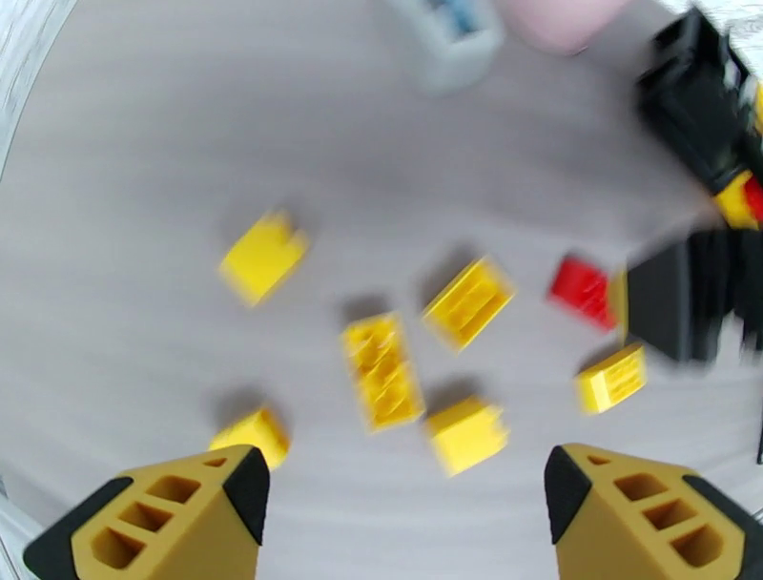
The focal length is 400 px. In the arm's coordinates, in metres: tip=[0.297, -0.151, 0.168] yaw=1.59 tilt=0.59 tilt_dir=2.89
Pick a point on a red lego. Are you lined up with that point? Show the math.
Red lego: pixel (578, 286)
Where the gripper would land: (351, 381)
Error right in the picture ≈ 0.152 m
Error up in the picture ≈ 0.059 m
Picture right, in the arm's axes = (cos(yaw), sin(yaw)) = (cos(1.59), sin(1.59)) = (-0.019, 1.000)
Picture up, in the arm's axes = (-sin(yaw), cos(yaw)) = (-1.000, -0.019)
Move = error right × picture right + error up × picture up = 0.152 × (-0.019, 1.000) + 0.059 × (-1.000, -0.019) = (-0.062, 0.151) m
New position = tip + move = (0.297, -0.151) + (-0.062, 0.151) = (0.235, 0.000) m
Distance to move = √((-0.062)² + 0.151²) = 0.163 m
Lined up (within 0.02 m)? 0.163 ≥ 0.02, so no
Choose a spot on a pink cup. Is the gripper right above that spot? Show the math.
Pink cup: pixel (563, 27)
Where the gripper would land: (351, 381)
Error right in the picture ≈ 0.157 m
Error up in the picture ≈ 0.267 m
Picture right, in the arm's axes = (cos(yaw), sin(yaw)) = (cos(1.59), sin(1.59)) = (-0.019, 1.000)
Picture up, in the arm's axes = (-sin(yaw), cos(yaw)) = (-1.000, -0.019)
Move = error right × picture right + error up × picture up = 0.157 × (-0.019, 1.000) + 0.267 × (-1.000, -0.019) = (-0.270, 0.152) m
New position = tip + move = (0.297, -0.151) + (-0.270, 0.152) = (0.027, 0.001) m
Distance to move = √((-0.270)² + 0.152²) = 0.310 m
Lined up (within 0.02 m)? 0.310 ≥ 0.02, so no
